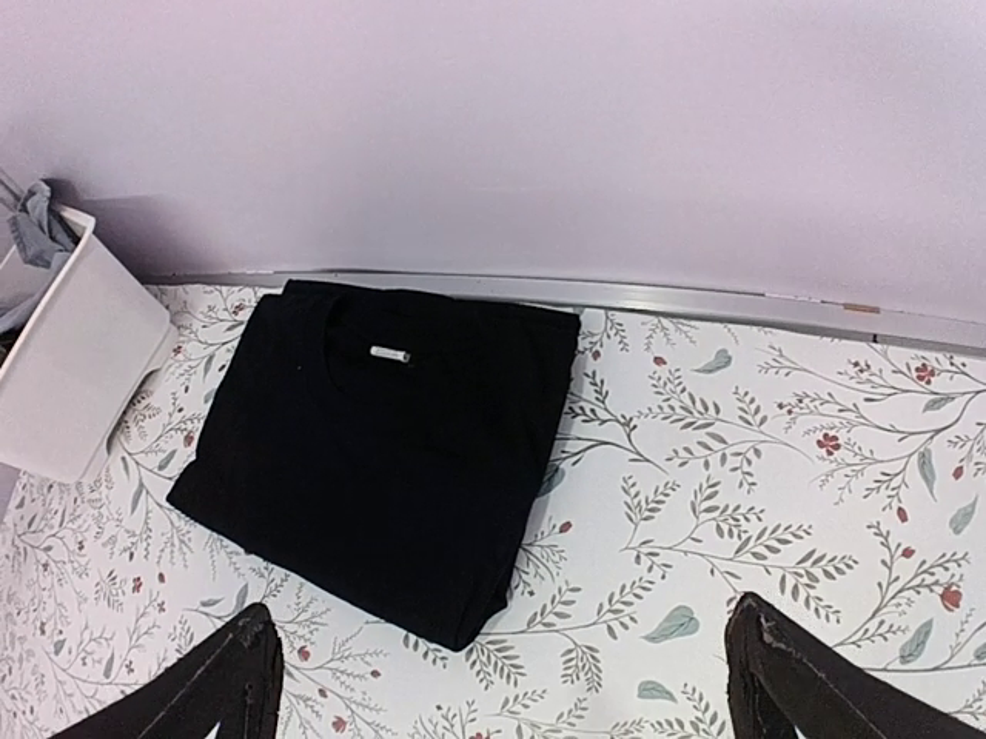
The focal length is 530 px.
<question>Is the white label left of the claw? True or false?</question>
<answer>True.</answer>
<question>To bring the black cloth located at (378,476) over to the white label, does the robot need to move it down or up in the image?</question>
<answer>Up.</answer>
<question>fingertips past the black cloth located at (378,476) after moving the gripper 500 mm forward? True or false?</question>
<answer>True.</answer>
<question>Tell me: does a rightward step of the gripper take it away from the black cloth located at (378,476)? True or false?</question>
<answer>True.</answer>
